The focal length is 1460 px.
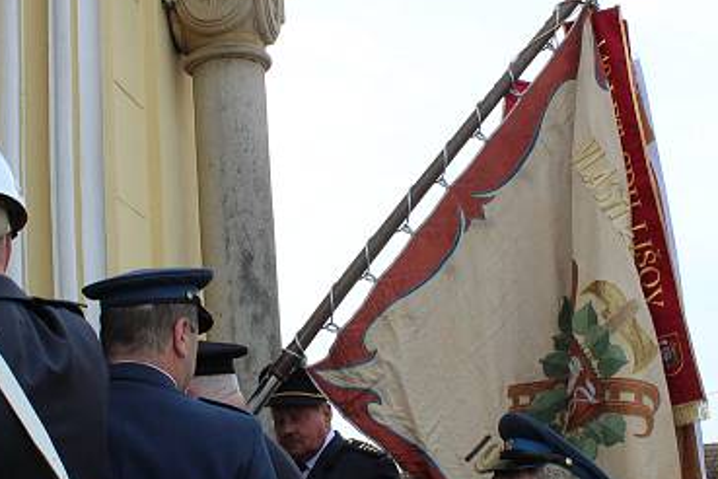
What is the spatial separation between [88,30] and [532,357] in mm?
2167

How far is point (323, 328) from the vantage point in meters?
4.68

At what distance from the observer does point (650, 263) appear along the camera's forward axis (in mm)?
4680

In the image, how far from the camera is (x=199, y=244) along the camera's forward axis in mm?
6339

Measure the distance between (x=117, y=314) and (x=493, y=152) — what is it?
196cm

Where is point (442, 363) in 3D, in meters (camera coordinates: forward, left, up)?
(4.59, -0.26, -0.39)

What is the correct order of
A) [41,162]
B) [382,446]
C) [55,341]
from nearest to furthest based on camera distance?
[55,341]
[382,446]
[41,162]

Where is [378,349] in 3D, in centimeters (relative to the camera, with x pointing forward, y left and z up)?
(458, -6, -34)

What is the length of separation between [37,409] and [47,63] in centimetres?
336

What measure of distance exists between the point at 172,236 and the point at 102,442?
146 inches

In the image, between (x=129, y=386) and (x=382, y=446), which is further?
(x=382, y=446)

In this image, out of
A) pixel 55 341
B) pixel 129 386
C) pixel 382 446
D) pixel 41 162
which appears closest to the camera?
pixel 55 341

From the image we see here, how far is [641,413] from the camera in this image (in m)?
4.39

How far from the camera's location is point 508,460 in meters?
3.58

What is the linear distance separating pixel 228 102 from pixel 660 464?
8.63 feet

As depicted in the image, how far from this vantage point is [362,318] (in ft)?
15.1

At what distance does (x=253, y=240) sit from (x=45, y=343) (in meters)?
3.71

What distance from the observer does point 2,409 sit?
218cm

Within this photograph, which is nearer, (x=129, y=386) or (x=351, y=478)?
(x=129, y=386)

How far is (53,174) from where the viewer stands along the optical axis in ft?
17.5

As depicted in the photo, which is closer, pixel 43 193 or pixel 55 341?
pixel 55 341

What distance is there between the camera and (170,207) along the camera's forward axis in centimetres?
610

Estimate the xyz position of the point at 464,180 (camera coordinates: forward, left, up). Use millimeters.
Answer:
(4786, -342, 193)
